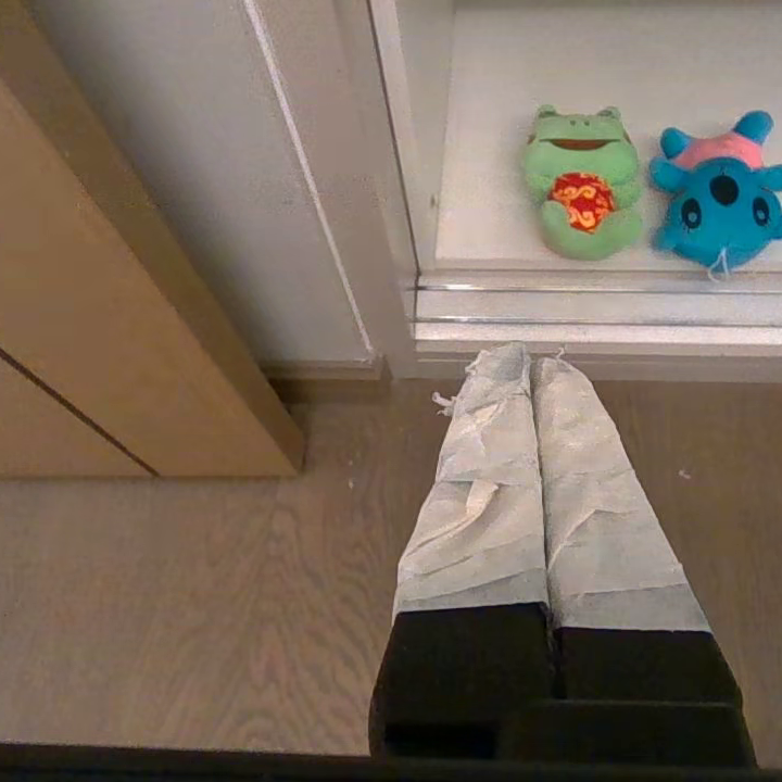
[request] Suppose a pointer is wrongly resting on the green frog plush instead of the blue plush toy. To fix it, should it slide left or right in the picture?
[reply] right
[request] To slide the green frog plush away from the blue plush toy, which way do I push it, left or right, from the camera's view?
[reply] left
